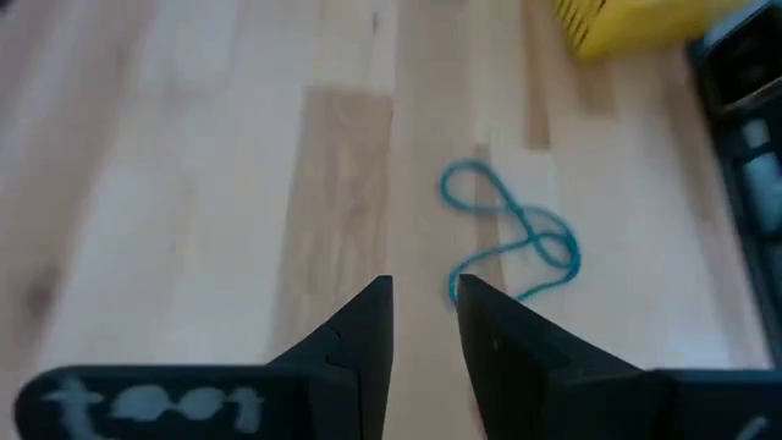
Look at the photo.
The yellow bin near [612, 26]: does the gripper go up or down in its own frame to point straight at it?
up
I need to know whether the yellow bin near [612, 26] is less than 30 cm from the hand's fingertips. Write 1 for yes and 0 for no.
1
